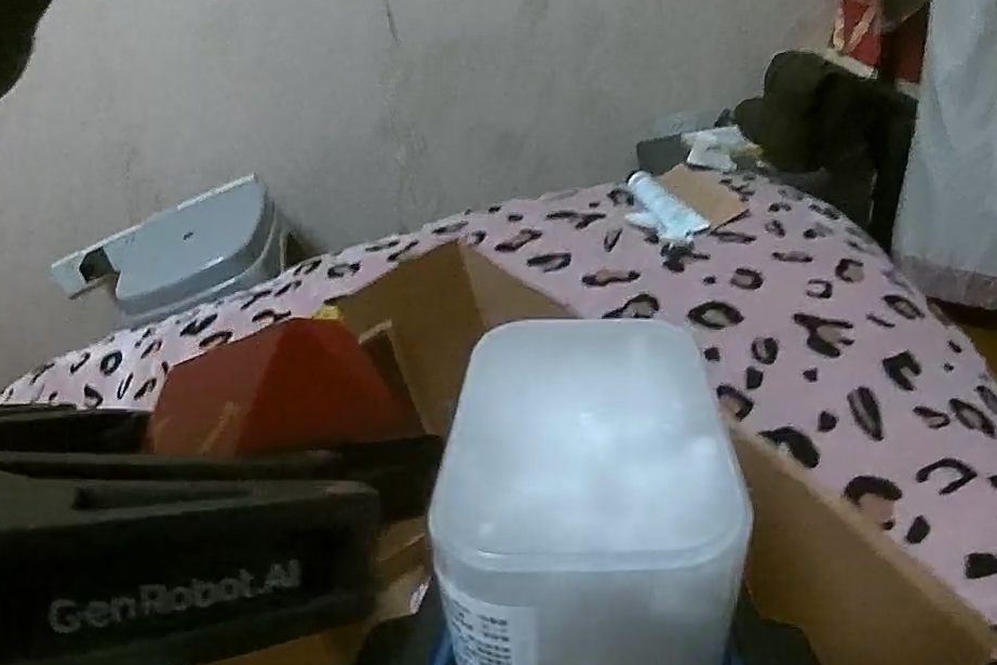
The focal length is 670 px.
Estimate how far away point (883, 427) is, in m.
0.36
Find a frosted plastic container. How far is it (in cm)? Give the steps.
Location: (588, 506)
Endpoints: (433, 566), (743, 566)
Size in pixels = 743 - 433 = 310 px
Actual size: about 3.8 cm
Depth = focal length * actual size / size in pixels = 670 * 3.8 / 310 = 8.2 cm
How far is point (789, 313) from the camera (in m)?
0.45
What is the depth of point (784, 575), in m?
0.17
